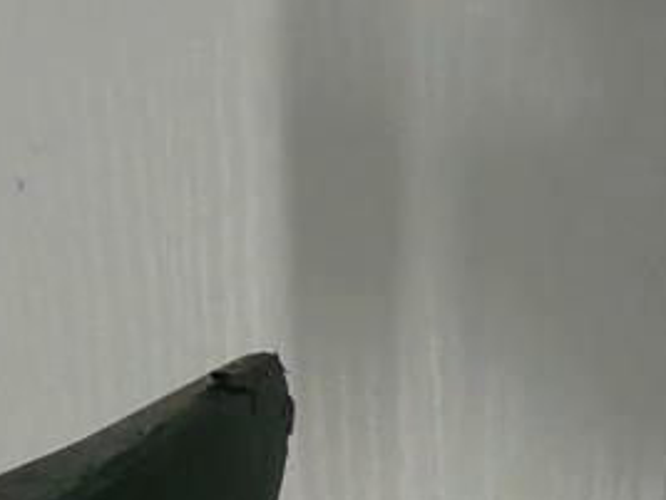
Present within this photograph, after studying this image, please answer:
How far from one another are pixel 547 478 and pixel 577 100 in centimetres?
7.7

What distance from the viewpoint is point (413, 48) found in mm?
209

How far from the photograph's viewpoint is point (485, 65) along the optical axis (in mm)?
205

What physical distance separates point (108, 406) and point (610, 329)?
10.8 centimetres

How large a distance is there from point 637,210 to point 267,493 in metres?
0.093

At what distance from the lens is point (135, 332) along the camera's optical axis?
23.8 cm

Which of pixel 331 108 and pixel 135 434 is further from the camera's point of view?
pixel 331 108

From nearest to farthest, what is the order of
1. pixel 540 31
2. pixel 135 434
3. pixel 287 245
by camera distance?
pixel 135 434 < pixel 540 31 < pixel 287 245

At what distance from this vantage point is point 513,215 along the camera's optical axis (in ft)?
0.683

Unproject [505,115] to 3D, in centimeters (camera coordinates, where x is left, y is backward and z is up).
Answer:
(-3.3, -20.5, 2.6)

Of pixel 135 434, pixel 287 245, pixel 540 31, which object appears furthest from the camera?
pixel 287 245

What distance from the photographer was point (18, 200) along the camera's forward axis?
0.791 feet

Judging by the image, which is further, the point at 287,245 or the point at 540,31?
the point at 287,245

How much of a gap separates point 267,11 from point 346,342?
67mm

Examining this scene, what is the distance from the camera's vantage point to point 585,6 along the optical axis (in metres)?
0.197

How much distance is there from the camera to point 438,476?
223 millimetres

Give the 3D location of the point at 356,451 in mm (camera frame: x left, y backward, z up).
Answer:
(-6, -227, -42)

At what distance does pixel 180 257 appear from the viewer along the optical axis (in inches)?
9.14

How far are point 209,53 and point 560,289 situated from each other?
8.3 centimetres

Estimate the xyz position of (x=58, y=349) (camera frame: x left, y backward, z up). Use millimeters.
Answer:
(55, -245, -21)

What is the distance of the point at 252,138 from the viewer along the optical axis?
0.730 feet

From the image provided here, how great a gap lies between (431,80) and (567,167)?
3.1cm

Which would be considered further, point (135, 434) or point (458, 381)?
point (458, 381)
